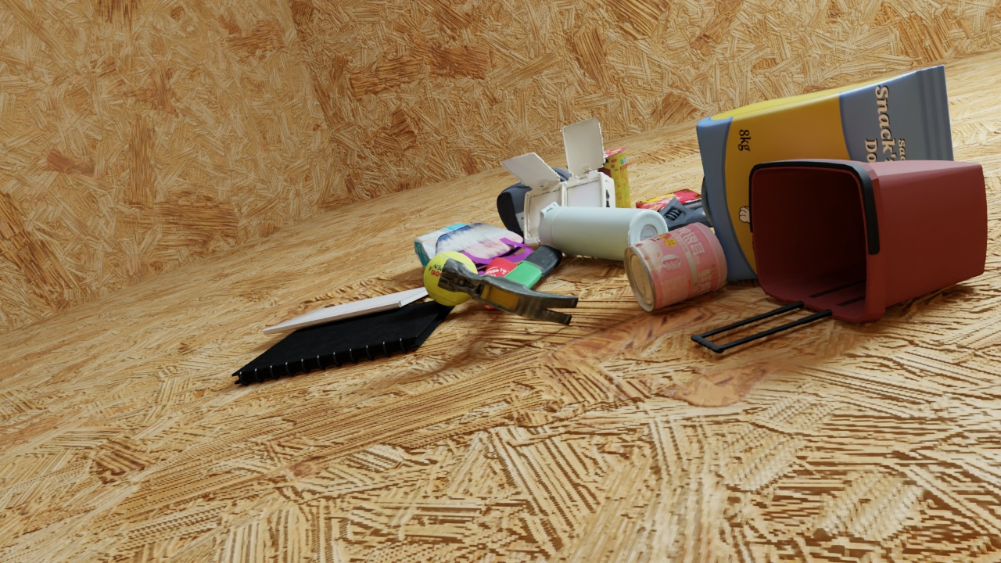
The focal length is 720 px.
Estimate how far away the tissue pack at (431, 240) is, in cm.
117.2
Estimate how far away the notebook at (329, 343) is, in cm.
86.1
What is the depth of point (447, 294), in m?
0.83
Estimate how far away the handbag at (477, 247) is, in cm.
103.0
